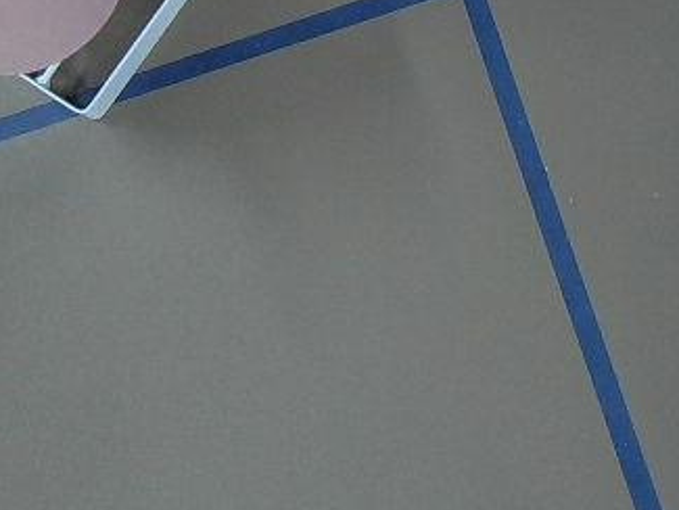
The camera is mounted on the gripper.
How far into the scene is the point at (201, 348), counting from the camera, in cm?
42.3 cm

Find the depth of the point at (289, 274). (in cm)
41.8 cm

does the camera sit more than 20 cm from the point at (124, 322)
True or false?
true

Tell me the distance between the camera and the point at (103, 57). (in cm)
43.3 cm

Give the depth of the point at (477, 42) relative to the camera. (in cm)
40.6 cm

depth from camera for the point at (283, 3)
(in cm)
42.2 cm

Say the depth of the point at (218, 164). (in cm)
42.4 cm

